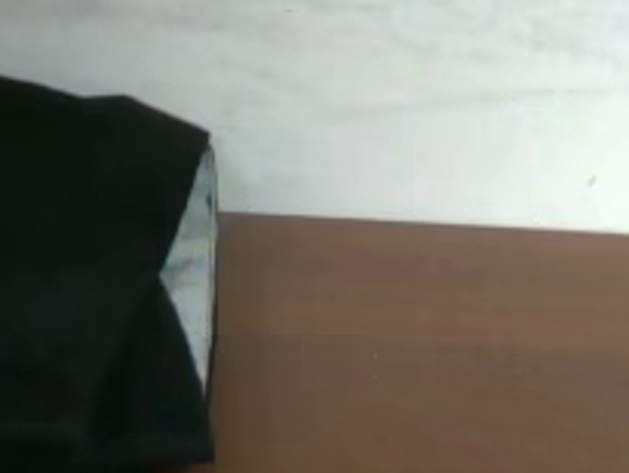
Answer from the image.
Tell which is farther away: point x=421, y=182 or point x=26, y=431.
point x=421, y=182
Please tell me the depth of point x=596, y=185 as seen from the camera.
24 inches
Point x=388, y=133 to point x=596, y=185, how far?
5 inches
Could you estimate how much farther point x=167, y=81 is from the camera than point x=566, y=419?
7 inches
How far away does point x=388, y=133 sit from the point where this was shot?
24 inches
